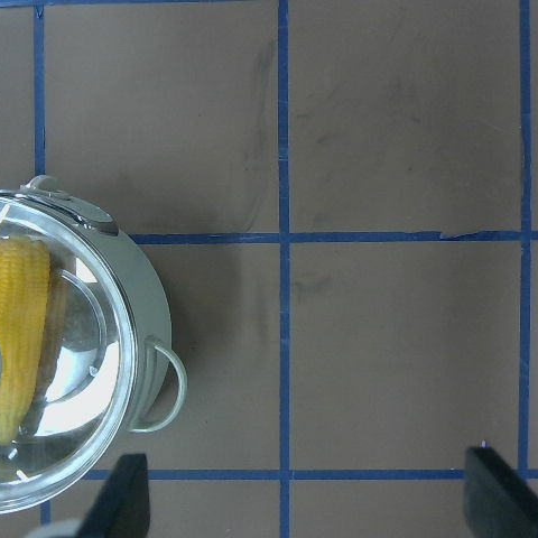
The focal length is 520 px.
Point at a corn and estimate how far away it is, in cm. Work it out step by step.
Position in the image: (16, 288)
Opposite edges: (3, 444), (19, 236)
Apparent size = √((19 - 3)² + (444 - 236)²) = 209 px
Physical size ≈ 16.6 cm
Distance from the camera = focal length × physical size / apparent size = 520 × 16.6 / 209 = 41.3 cm
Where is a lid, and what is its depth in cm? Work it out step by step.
Position in the image: (20, 344)
Opposite edges: (19, 200), (19, 508)
Apparent size = 508 - 200 = 308 px
Physical size ≈ 23.6 cm
Distance from the camera = focal length × physical size / apparent size = 520 × 23.6 / 308 = 39.8 cm
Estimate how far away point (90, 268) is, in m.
0.397
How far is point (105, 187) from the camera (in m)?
0.514
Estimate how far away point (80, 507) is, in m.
0.526
